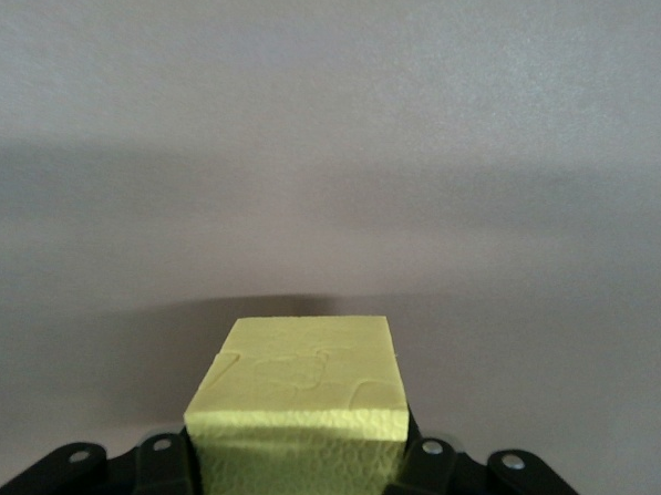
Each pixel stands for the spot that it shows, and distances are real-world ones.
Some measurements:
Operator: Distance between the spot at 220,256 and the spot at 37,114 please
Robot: Just about 3.6 in.
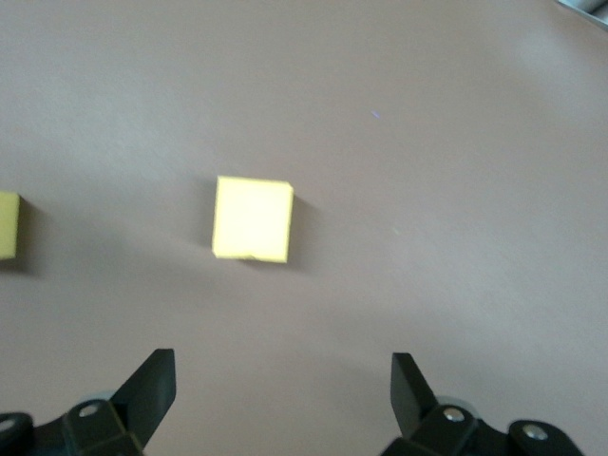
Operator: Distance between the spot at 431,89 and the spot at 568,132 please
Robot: Just about 5.9 in.
